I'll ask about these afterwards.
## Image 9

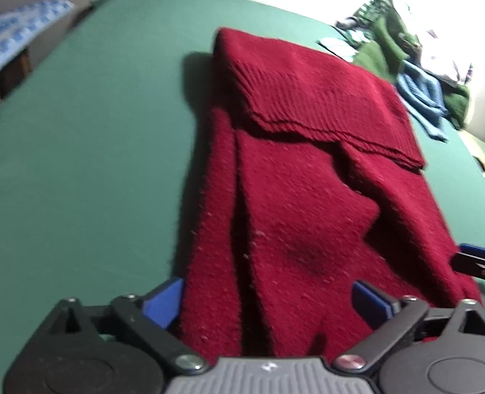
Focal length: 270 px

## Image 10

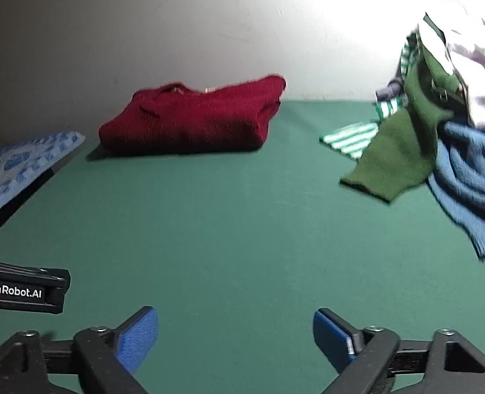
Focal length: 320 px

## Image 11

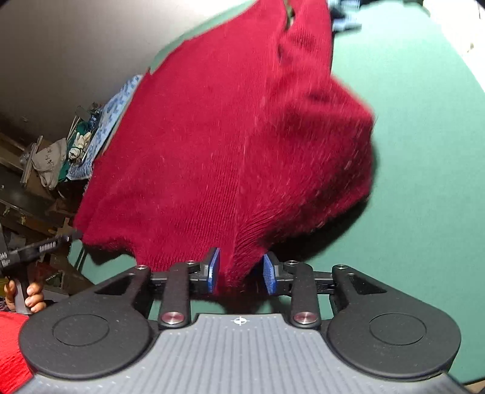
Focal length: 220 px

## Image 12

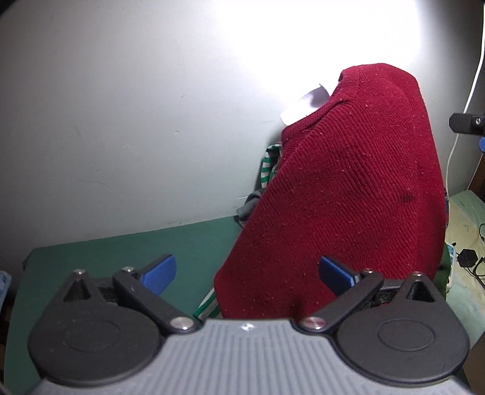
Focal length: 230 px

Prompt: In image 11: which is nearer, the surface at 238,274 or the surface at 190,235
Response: The surface at 238,274 sits closer.

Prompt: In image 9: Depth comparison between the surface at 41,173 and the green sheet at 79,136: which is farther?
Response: The green sheet at 79,136 is further away.

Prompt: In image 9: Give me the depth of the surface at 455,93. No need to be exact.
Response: Looks like 45 cm.

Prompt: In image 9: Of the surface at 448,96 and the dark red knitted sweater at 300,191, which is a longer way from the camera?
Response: The surface at 448,96, by depth.

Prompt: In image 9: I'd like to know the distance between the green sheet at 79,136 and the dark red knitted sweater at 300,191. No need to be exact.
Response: Roughly 18 cm.

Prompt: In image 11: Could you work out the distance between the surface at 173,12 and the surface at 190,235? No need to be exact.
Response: It comes to 75 cm.

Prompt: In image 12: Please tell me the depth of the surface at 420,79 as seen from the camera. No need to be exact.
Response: Depth: 33 cm.

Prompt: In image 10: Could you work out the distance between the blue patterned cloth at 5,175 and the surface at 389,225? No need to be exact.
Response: That's roughly 72 cm.

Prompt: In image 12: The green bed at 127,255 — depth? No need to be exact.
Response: The depth is 34 cm.

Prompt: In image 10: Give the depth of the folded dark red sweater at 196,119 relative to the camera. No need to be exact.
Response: Estimated at 45 cm.

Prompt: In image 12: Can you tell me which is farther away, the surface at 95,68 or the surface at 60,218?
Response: The surface at 60,218 is the farther one.

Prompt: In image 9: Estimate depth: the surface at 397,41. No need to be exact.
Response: The depth is 44 cm.

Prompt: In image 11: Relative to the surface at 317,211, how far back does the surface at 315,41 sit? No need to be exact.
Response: The gap is 9 cm.

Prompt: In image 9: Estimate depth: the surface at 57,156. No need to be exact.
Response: Close to 18 cm.

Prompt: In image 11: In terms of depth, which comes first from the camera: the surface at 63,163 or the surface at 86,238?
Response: the surface at 86,238

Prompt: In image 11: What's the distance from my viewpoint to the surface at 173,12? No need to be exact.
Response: Close to 54 cm.

